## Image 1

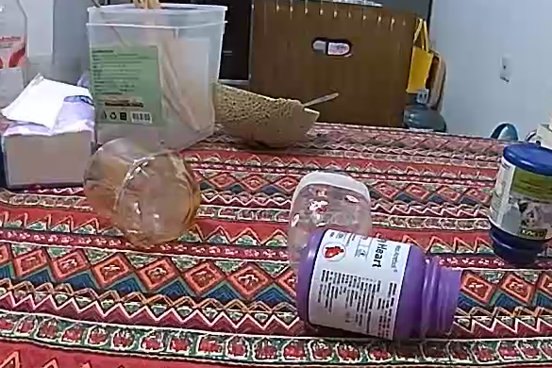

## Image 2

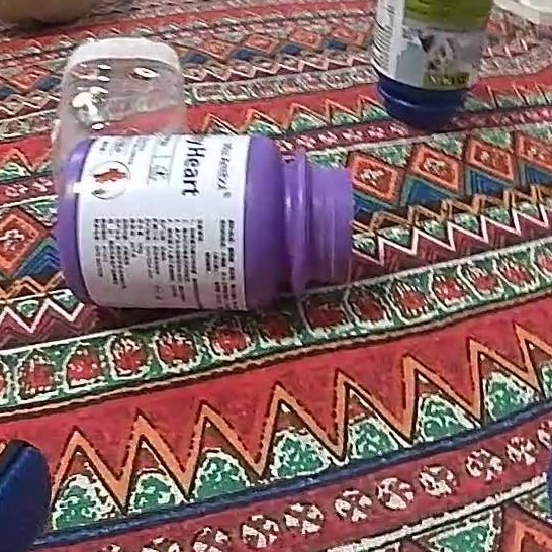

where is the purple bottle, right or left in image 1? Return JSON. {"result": "right"}
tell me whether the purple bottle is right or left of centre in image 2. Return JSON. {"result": "left"}
